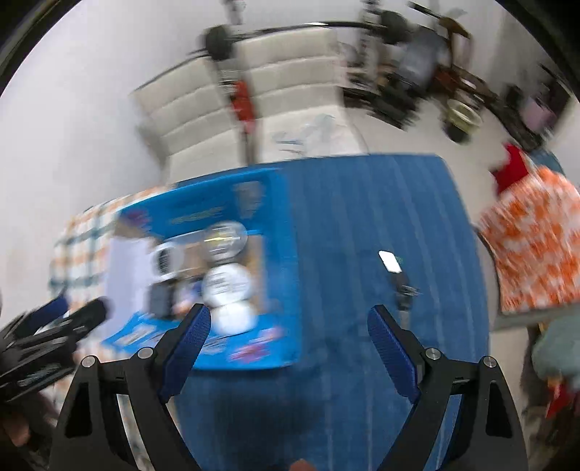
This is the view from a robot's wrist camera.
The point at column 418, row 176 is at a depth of 38.7 cm.
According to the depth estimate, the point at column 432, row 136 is 129.4 cm from the camera.
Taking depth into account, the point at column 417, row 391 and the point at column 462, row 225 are 42.1 cm apart.
